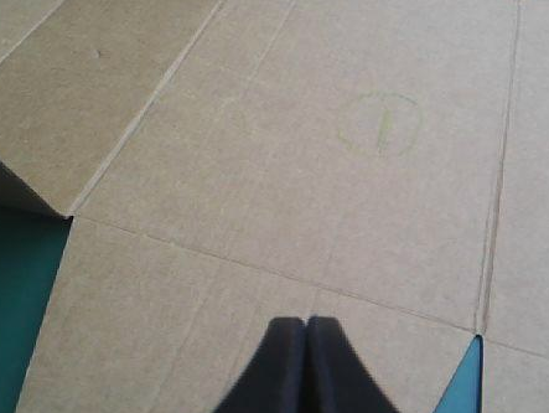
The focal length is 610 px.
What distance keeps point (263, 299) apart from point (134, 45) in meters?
0.19

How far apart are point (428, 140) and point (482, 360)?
12.2 cm

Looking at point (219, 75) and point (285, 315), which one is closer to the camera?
point (285, 315)

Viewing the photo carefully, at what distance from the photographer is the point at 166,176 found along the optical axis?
294 mm

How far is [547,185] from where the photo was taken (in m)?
0.29

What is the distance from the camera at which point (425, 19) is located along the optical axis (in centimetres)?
38.4

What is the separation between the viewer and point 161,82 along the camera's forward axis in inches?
13.34

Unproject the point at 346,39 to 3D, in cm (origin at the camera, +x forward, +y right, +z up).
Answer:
(36.7, 4.3, 10.1)

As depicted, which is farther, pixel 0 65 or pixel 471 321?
pixel 0 65

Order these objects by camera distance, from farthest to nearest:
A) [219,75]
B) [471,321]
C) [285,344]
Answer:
[219,75]
[471,321]
[285,344]

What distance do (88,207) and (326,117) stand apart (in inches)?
5.04

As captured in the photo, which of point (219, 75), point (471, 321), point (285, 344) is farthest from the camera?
point (219, 75)

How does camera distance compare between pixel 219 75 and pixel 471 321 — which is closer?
pixel 471 321

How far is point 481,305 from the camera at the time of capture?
25.0cm

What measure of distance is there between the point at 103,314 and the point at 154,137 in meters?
0.10

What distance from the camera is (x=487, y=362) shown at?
234 millimetres

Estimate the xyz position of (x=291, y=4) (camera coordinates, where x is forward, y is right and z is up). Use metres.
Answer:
(0.389, 0.011, 0.129)

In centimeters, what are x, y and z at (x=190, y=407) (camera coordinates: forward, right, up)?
(22.3, -3.0, -7.2)

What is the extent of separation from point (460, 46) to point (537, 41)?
48 mm

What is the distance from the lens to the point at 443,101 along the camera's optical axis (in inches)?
13.18

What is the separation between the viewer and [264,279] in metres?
0.26

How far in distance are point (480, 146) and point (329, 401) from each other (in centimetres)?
25.3

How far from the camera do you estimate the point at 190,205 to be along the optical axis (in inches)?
11.14
